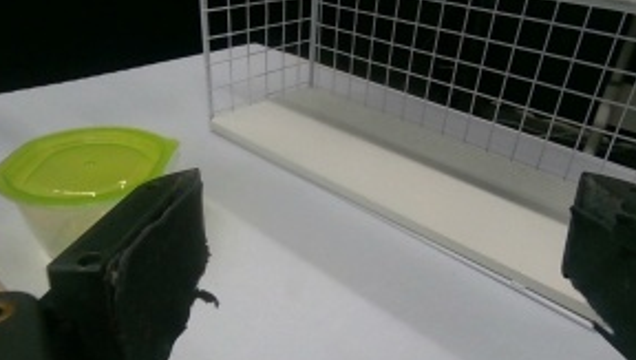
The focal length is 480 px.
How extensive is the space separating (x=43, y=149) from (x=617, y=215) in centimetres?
35.3

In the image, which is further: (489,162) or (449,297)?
(489,162)

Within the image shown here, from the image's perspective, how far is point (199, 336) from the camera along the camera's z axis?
279mm

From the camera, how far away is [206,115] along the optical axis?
21.24 inches

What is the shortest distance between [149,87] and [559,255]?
499mm

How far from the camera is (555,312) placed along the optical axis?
30.7 centimetres

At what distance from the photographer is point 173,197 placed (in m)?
0.085

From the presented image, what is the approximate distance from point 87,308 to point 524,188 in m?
0.408

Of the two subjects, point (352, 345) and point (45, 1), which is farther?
point (45, 1)

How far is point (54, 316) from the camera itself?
6.6cm

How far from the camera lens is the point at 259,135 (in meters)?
0.476

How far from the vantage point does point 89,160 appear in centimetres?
32.7

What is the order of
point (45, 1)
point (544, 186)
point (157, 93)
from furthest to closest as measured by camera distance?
1. point (45, 1)
2. point (157, 93)
3. point (544, 186)

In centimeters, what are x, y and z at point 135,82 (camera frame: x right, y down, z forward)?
(-22.9, -12.3, 61.4)

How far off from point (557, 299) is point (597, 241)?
262 millimetres

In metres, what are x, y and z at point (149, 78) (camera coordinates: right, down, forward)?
(-0.219, -0.132, 0.632)

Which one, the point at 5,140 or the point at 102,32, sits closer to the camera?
the point at 5,140

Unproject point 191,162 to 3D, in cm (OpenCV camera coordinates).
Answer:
(-11.7, -1.7, 45.1)

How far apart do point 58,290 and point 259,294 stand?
252 mm

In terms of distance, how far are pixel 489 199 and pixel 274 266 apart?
187 millimetres

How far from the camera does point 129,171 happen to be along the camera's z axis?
0.316 metres

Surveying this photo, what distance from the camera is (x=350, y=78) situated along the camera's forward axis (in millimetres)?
667

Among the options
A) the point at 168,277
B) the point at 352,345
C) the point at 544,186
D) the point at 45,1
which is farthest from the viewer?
the point at 45,1
